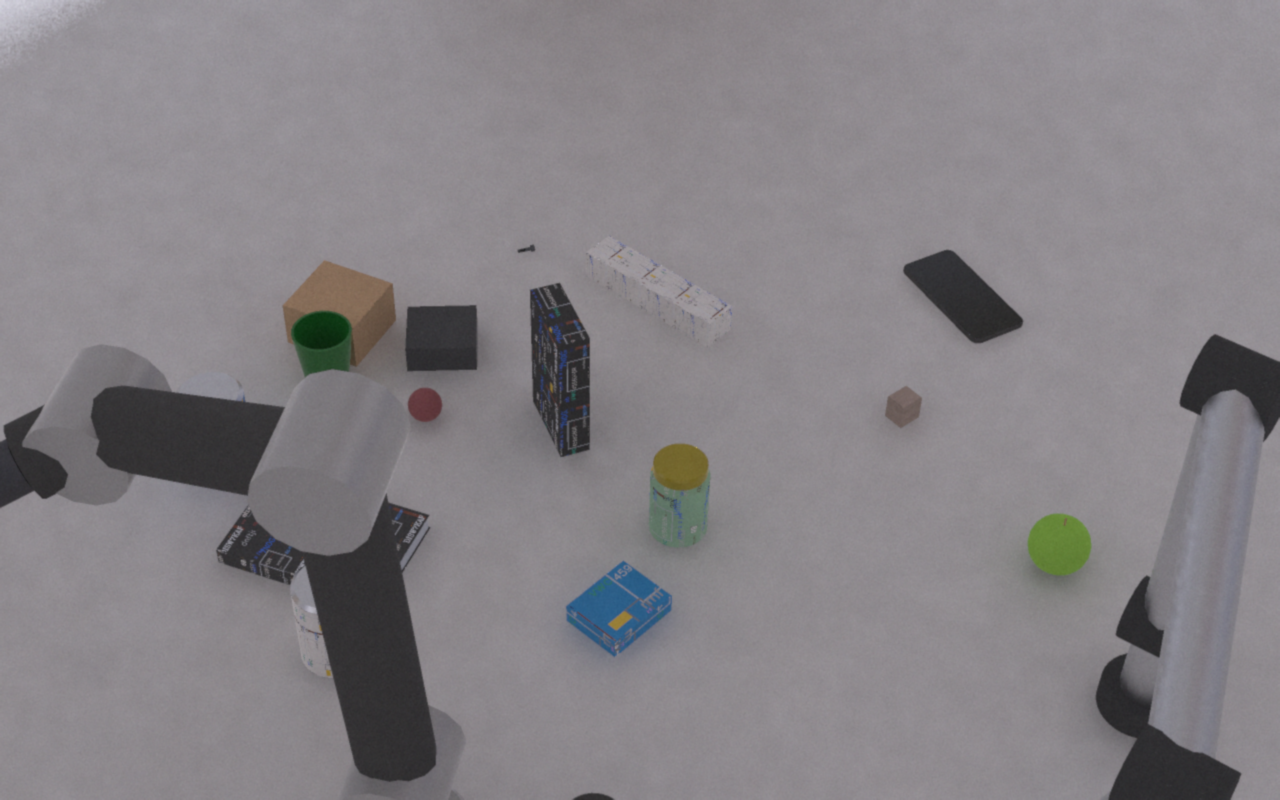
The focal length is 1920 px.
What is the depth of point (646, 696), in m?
1.946
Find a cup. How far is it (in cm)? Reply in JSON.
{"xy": [322, 341], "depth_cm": 225.2}
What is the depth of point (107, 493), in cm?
165.2
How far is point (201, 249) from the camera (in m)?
2.430
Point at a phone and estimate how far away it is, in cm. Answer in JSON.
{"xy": [963, 296], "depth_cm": 238.1}
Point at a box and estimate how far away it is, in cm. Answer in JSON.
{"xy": [441, 338], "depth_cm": 226.6}
